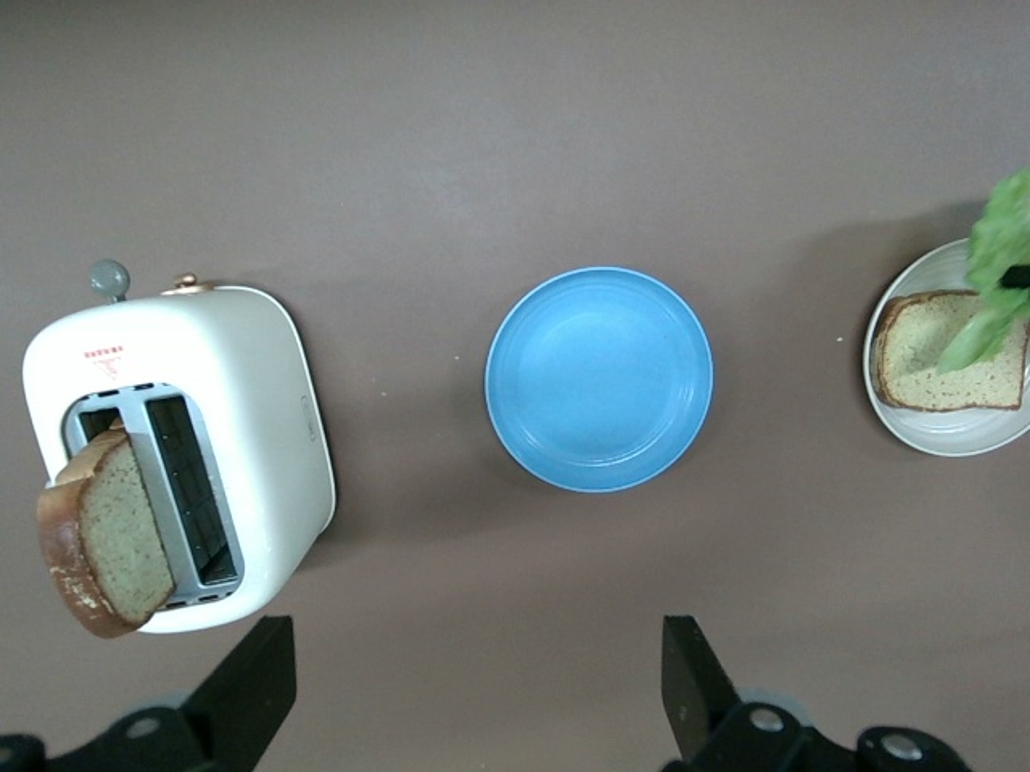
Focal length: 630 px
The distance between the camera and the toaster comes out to 38 centimeters.
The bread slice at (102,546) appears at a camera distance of 34 centimeters.
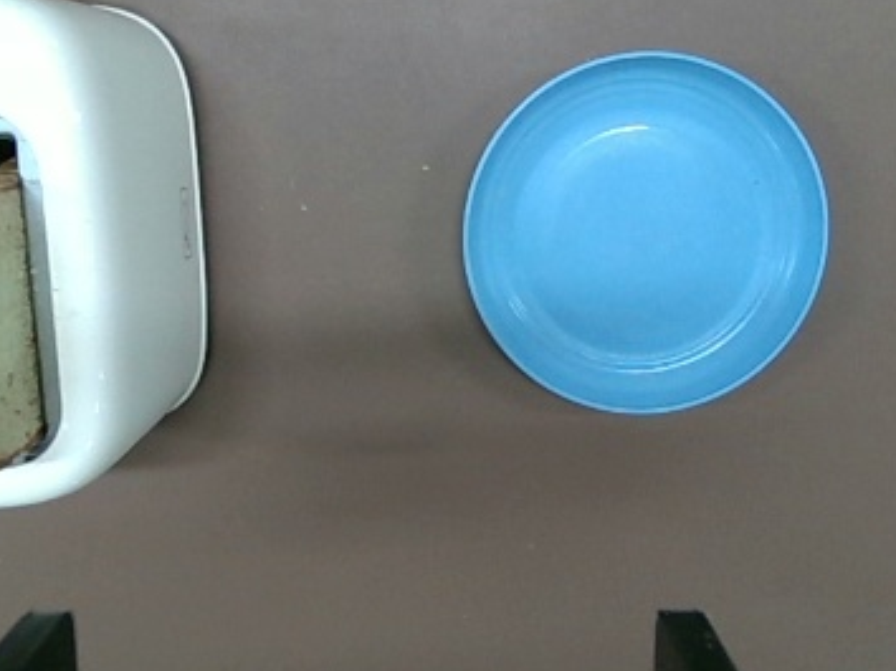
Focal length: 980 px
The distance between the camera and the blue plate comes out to 55 centimeters.
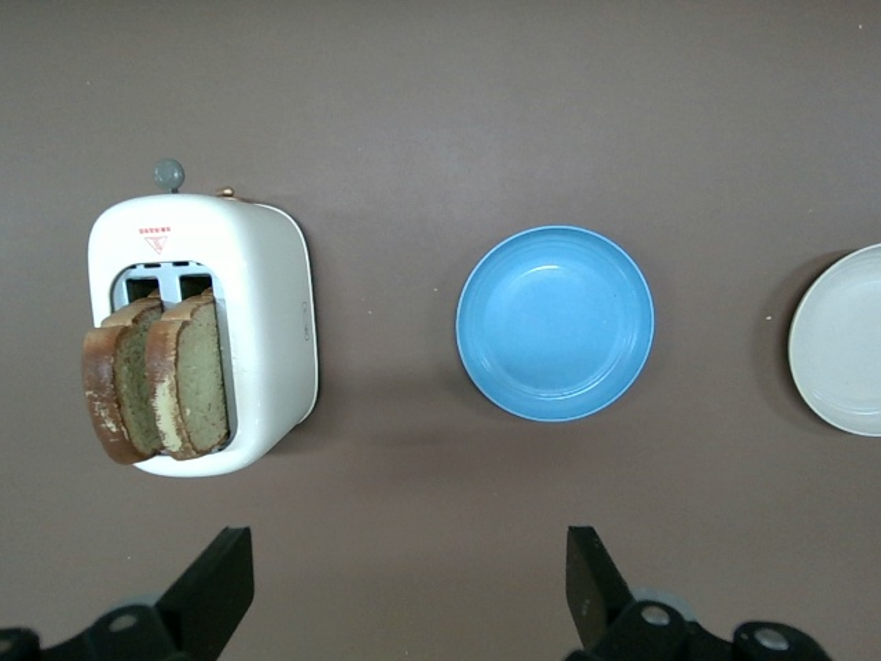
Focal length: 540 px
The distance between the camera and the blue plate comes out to 55 centimeters.
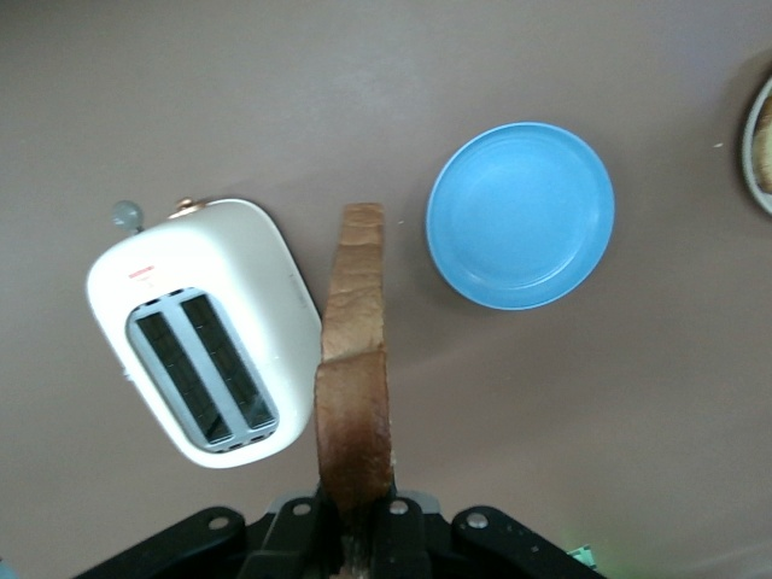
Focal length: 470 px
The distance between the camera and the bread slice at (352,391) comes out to 13 centimeters.
